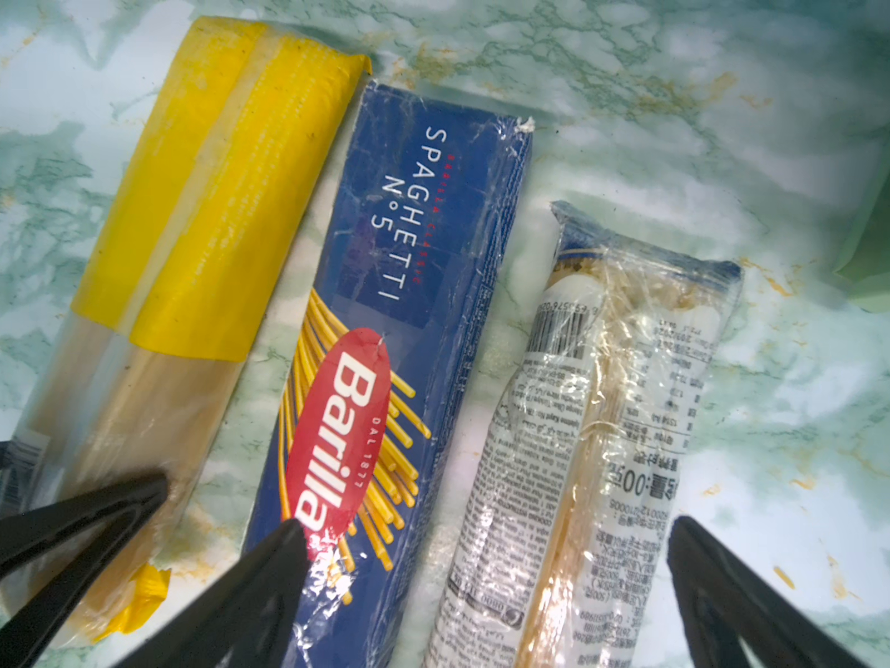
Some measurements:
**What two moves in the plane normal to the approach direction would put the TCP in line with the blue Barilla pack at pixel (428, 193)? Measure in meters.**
0.019 to the left / 0.066 up

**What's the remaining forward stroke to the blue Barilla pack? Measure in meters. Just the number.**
0.095

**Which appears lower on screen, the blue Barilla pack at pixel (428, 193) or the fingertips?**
the fingertips

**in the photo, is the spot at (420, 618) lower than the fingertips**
yes

